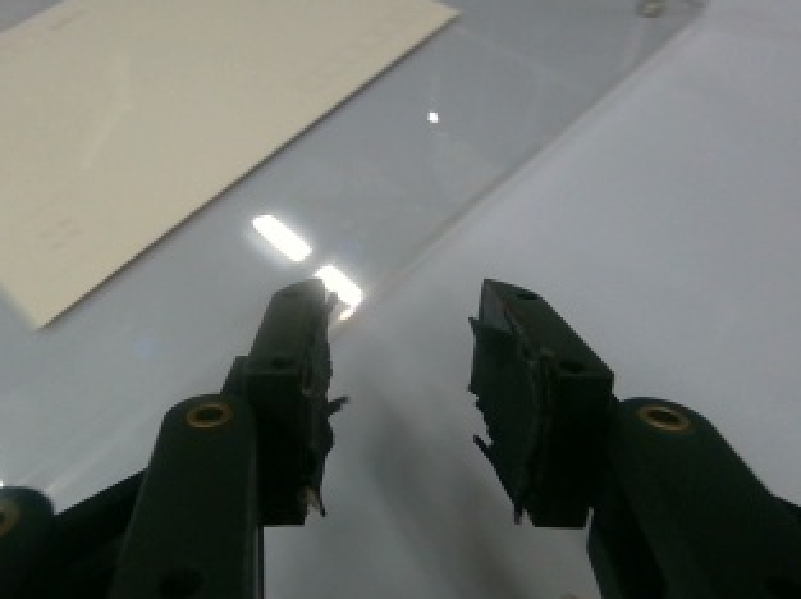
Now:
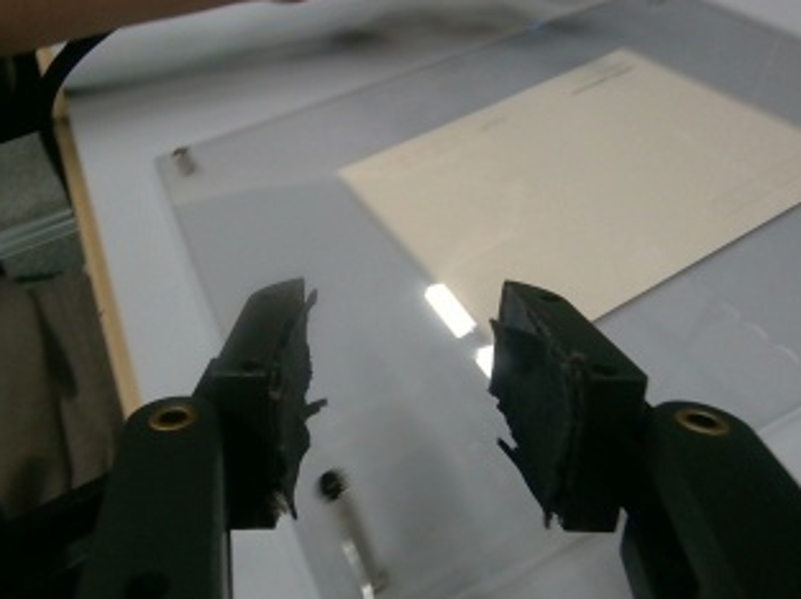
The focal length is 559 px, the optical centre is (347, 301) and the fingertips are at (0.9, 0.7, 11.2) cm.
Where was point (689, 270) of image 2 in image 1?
[286, 149]
